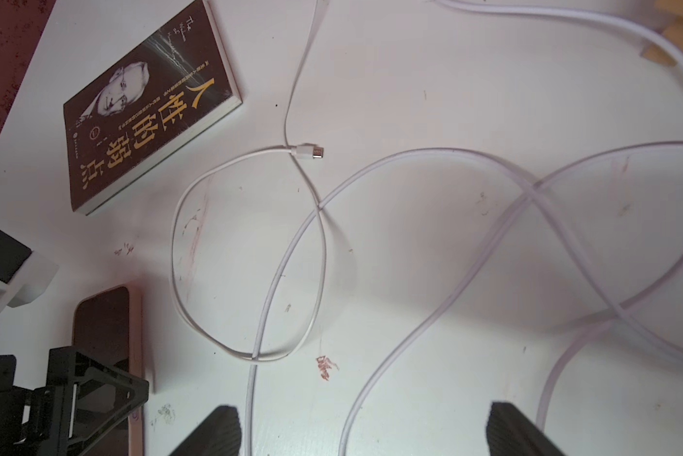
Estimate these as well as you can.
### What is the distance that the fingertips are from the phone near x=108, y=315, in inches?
It's 11.8 inches.

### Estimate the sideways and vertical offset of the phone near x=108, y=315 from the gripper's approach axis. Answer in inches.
The gripper should go 8.9 inches to the left and 3.9 inches down.

